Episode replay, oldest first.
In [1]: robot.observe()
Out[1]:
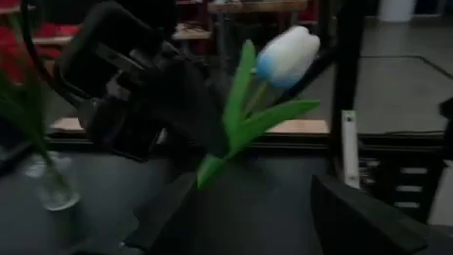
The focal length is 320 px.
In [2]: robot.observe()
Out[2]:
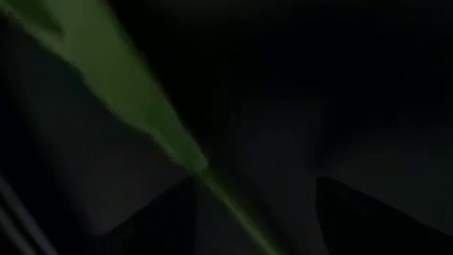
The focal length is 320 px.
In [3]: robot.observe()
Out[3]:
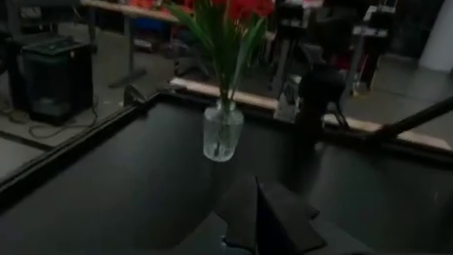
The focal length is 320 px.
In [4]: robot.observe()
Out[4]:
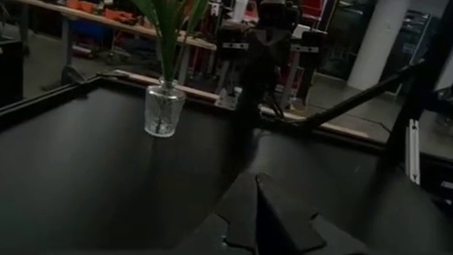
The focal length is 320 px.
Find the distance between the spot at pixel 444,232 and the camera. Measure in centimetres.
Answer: ~47.6 cm
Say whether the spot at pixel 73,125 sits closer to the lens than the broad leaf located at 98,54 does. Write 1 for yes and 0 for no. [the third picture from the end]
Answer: 0
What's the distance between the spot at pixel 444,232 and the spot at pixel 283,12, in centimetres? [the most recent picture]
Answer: ~45.0 cm
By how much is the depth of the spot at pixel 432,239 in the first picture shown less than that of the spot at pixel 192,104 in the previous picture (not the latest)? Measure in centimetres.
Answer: 71.5 cm
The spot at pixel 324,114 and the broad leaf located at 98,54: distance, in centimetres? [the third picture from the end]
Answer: ~7.5 cm
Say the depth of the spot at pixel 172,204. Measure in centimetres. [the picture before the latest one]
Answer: ~43.9 cm
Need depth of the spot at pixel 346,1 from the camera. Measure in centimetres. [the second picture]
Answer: ~9.0 cm
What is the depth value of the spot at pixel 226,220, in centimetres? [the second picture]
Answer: ~14.4 cm
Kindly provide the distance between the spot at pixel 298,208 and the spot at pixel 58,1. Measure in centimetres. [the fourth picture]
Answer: ~363.8 cm
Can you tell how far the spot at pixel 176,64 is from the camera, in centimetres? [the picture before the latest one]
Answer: ~408.7 cm
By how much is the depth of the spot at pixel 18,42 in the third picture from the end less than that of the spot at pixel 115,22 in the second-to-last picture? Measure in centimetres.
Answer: 480.4 cm
